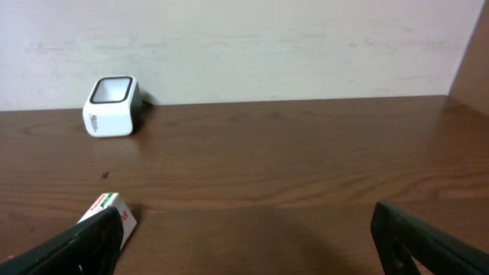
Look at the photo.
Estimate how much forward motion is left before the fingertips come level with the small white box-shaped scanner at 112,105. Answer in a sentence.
The approach depth from the fingertips to the small white box-shaped scanner at 112,105 is about 369 mm.
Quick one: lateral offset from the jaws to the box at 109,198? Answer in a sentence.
Laterally, the box at 109,198 lies away from the gripper tips by 144 mm to the left.
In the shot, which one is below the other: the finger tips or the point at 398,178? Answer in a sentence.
In the shot, the finger tips are below the point at 398,178.
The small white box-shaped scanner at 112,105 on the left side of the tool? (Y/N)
Y.
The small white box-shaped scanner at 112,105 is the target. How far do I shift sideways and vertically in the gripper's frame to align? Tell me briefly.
Move 245 mm to the left and 68 mm down.
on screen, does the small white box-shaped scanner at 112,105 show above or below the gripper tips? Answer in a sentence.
In the camera image, the small white box-shaped scanner at 112,105 is above the gripper tips.
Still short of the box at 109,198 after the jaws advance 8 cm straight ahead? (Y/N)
Y.
